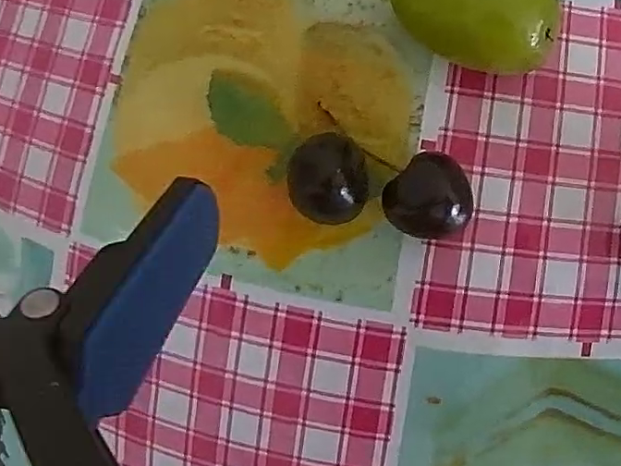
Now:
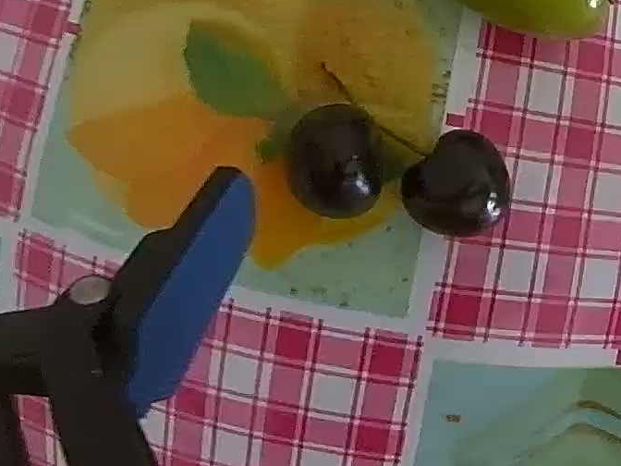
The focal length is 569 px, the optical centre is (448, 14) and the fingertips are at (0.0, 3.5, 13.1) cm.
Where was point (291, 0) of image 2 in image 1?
[291, 52]
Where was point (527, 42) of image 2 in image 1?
[488, 78]
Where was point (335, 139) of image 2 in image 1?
[324, 160]
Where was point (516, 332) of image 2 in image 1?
[486, 324]
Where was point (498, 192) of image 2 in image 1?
[461, 202]
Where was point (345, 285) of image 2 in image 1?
[339, 283]
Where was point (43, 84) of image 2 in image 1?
[91, 124]
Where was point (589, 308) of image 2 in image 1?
[552, 304]
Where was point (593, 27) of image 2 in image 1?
[543, 63]
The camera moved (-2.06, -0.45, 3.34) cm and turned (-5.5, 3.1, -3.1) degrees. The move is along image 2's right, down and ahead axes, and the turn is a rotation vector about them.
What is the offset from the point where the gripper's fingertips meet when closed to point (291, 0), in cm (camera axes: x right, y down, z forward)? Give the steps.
Match in image 1: (291, 52)
Lens distortion: small
Corrected for the turn = (291, 52) rotated by (5.5, -3.1, 3.1) degrees = (257, -12)
Parallax in x = 257 − 291 = -34 px
Pixels from centre = 257 − 448 = -191 px
Depth = (focal length × move right − pixels from centre × move ahead) / parallax = (569 × (-2.06) − (-191) × 3.34) / (-34) = (-1172.14 − (-637.94)) / (-34) = -534.2 / (-34) = 15.7 cm
Right of the camera = (x − centre x) × depth / focal length = (291 − 448) × 15.7 / 569 = -4.3 cm
Down from the camera = (y − centre y) × depth / focal length = (0 − 14) × 15.7 / 569 = -0.4 cm
Offset = (right, down, depth) − fingertips = (-4.3, -0.4, 15.7) − (0.0, 3.5, 13.1) = (-4.3, -3.9, 2.6) cm
Would closing now pinch that exact spot? no
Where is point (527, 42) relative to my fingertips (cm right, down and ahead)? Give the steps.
Match in image 1: (488, 78)
Lens distortion: small
Corrected for the turn = (488, 78) rotated by (5.5, -3.1, 3.1) degrees = (455, 24)
Parallax in x = 455 − 527 = -72 px
Pixels from centre = 455 − 448 = 7 px
Depth = (focal length × move right − pixels from centre × move ahead) / parallax = (569 × (-2.06) − 7 × 3.34) / (-72) = (-1172.14 − 23.38) / (-72) = -1195.52 / (-72) = 16.6 cm
Right of the camera = (x − centre x) × depth / focal length = (527 − 448) × 16.6 / 569 = 2.3 cm
Down from the camera = (y − centre y) × depth / focal length = (42 − 14) × 16.6 / 569 = 0.8 cm
Offset = (right, down, depth) − fingertips = (2.3, 0.8, 16.6) − (0.0, 3.5, 13.1) = (2.3, -2.7, 3.5) cm
Would closing now pinch that exact spot? no
